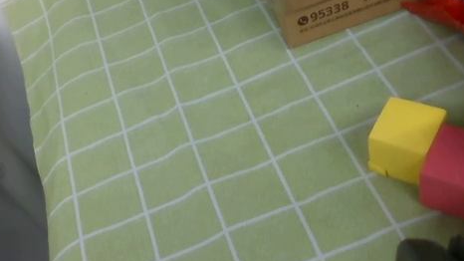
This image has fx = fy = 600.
The span of the yellow block from edge to edge is 0.04m.
The distance from the camera to the yellow block comes out to 0.36m.
